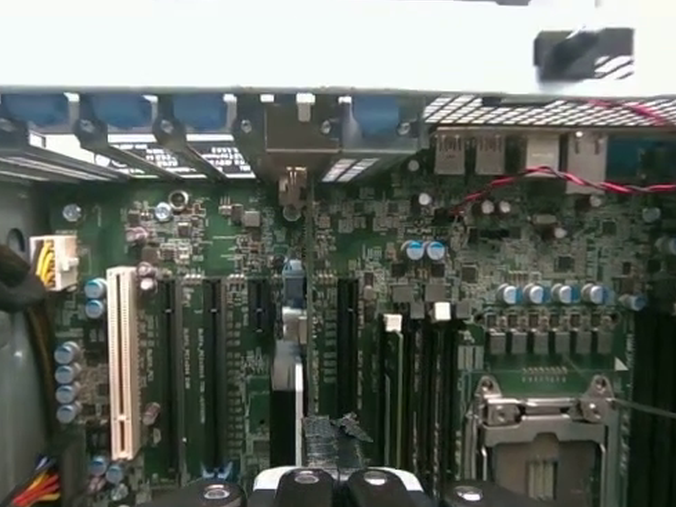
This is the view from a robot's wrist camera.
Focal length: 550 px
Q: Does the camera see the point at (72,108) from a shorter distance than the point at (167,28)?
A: No
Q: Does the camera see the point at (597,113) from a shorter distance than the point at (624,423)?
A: Yes
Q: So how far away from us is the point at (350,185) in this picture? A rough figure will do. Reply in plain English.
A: Roughly 25 centimeters from the viewpoint.
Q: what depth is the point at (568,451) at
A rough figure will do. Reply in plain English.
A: It's 27 centimeters away.
